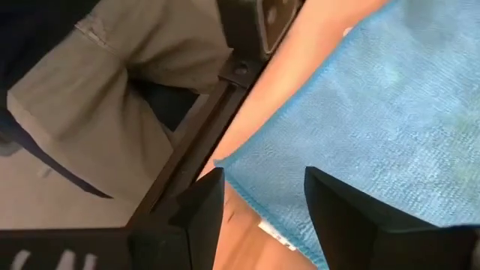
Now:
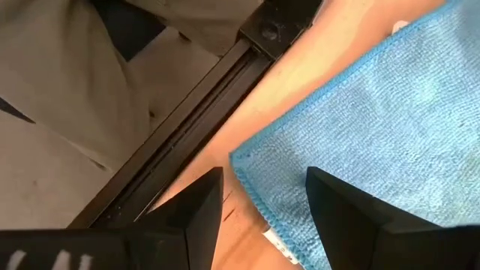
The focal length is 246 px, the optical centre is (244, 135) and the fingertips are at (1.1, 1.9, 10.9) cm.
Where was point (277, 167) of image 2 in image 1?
[263, 168]
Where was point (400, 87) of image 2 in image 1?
[362, 78]
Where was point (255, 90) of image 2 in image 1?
[238, 114]
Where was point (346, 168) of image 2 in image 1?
[328, 158]
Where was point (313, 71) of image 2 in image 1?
[282, 87]
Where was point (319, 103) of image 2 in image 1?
[291, 110]
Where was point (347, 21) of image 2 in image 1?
[305, 41]
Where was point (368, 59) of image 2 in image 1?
[327, 64]
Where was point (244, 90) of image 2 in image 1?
[229, 116]
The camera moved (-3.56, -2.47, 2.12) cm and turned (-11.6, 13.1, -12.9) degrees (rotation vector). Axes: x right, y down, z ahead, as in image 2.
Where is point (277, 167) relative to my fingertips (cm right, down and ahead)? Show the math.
In image 1: (263, 168)
Lens distortion: small
Without the rotation = (263, 168) rotated by (11.6, -13.1, 12.9) degrees = (205, 115)
Disparity in x = 205 − 277 = -72 px
Pixels from centre = 205 − 244 = -39 px
Depth = (focal length × move right − pixels from centre × move ahead) ÷ disparity = (246 × (-3.56) − (-39) × 2.12) ÷ (-72) = (-875.76 − (-82.68)) ÷ (-72) = -793.08 ÷ (-72) = 11.0 cm
Right of the camera = (x − centre x) × depth ÷ focal length = (277 − 244) × 11.0 ÷ 246 = 1.5 cm
Down from the camera = (y − centre y) × depth ÷ focal length = (167 − 135) × 11.0 ÷ 246 = 1.4 cm
From the fingertips = (right, down, depth) − fingertips = (1.5, 1.4, 11.0) − (1.1, 1.9, 10.9) = (0.4, -0.5, 0.1) cm
Would closing now pinch that exact spot? yes
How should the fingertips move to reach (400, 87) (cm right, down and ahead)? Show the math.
In image 1: (362, 78)
Lens distortion: small
Without the rotation = (362, 78) rotated by (11.6, -13.1, 12.9) degrees = (318, 52)
Disparity in x = 318 − 400 = -82 px
Pixels from centre = 318 − 244 = 74 px
Depth = (focal length × move right − pixels from centre × move ahead) ÷ disparity = (246 × (-3.56) − 74 × 2.12) ÷ (-82) = (-875.76 − 156.88) ÷ (-82) = -1032.64 ÷ (-82) = 12.6 cm
Right of the camera = (x − centre x) × depth ÷ focal length = (400 − 244) × 12.6 ÷ 246 = 8.0 cm
Down from the camera = (y − centre y) × depth ÷ focal length = (87 − 135) × 12.6 ÷ 246 = -2.5 cm
From the fingertips = (right, down, depth) − fingertips = (8.0, -2.5, 12.6) − (1.1, 1.9, 10.9) = (6.9, -4.4, 1.7) cm
Would closing now pinch that exact spot? no
